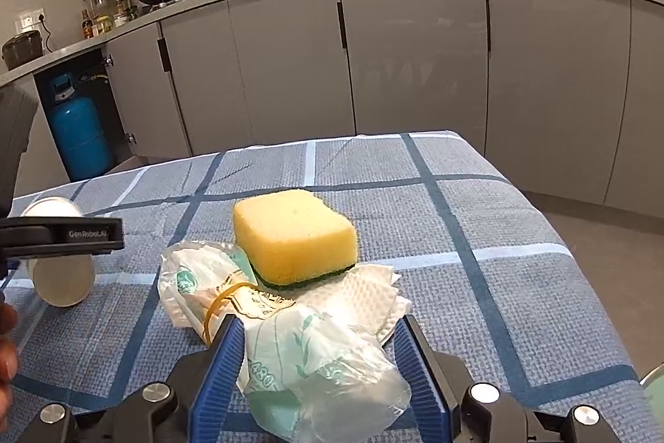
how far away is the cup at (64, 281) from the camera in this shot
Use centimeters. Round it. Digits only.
22
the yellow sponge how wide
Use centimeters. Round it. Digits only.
6
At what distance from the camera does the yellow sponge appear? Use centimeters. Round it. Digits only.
18
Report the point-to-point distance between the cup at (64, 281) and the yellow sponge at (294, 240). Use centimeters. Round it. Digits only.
18
